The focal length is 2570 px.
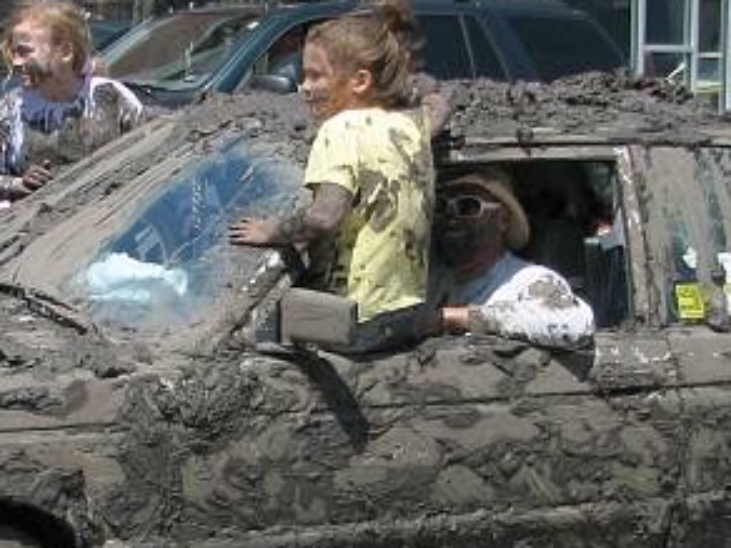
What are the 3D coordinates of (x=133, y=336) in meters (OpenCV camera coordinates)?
(-0.55, 0.15, 6.14)

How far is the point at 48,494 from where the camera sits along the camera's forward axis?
576 centimetres

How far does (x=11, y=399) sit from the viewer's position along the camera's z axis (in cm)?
577

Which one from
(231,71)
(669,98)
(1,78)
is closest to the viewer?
(669,98)

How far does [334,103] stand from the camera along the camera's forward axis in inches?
255

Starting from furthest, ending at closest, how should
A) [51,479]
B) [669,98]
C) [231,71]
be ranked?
[231,71], [669,98], [51,479]

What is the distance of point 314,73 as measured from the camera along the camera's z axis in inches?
255

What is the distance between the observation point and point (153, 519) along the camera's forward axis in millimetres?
5915

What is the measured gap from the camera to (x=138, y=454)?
5888mm

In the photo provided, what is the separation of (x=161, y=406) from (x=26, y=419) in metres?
0.33

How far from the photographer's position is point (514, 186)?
6782 mm

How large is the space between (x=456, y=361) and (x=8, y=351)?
1126 millimetres

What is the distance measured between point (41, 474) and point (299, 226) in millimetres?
882

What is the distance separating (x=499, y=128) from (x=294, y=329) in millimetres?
1052

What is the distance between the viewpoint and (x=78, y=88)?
29.6 ft

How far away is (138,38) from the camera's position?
16819 mm

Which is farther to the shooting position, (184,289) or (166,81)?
(166,81)

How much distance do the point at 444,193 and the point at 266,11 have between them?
9846mm

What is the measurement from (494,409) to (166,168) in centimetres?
110

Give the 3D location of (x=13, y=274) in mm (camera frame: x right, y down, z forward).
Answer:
(-913, 0, 6655)

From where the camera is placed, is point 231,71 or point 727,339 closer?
point 727,339

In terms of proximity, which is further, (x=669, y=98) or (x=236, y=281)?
(x=669, y=98)

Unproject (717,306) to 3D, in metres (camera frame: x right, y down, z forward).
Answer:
(0.93, 0.09, 6.83)
